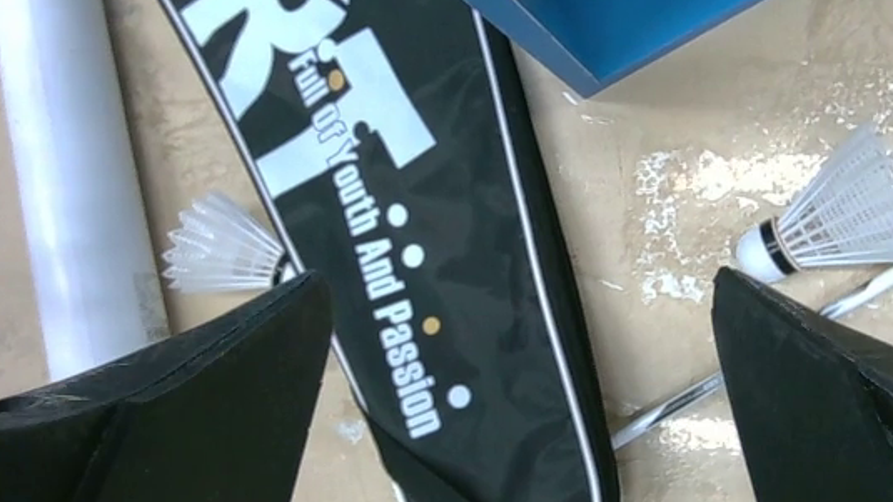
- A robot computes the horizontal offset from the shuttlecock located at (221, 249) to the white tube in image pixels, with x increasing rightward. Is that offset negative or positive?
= negative
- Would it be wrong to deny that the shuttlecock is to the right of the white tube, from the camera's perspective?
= yes
